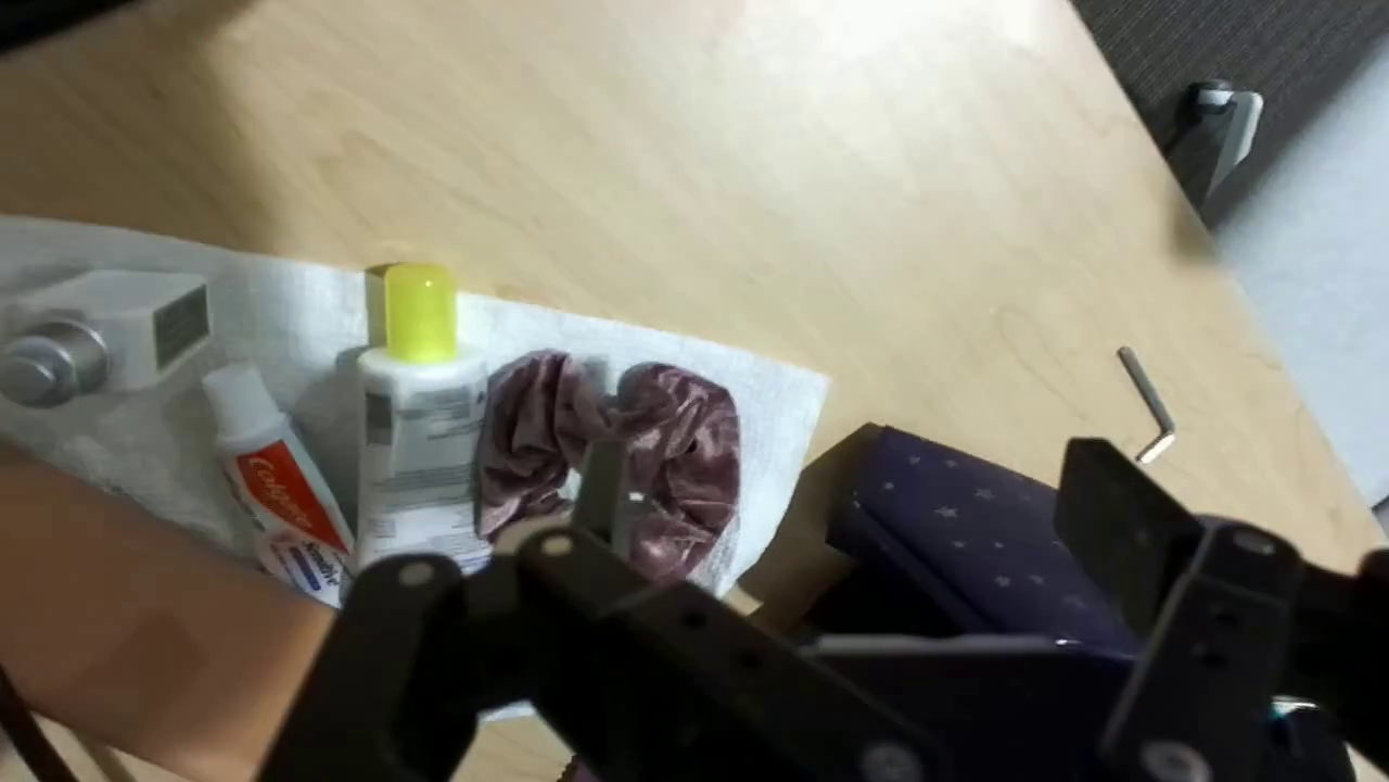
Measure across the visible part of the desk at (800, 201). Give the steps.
Physical size: about 45.4 cm
Edges: (47, 43), (1239, 293)
Size in pixels = sqrt((1239 - 47)^2 + (293 - 43)^2) = 1218 px
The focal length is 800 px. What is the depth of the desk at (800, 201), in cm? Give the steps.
Depth = focal length * physical size / size in pixels = 800 * 45.4 / 1218 = 29.8 cm
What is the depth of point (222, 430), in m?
0.257
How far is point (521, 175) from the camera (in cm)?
27.1
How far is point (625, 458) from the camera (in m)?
0.147
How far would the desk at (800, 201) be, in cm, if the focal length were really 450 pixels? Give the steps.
Depth = focal length * physical size / size in pixels = 450 * 45.4 / 1218 = 16.8 cm
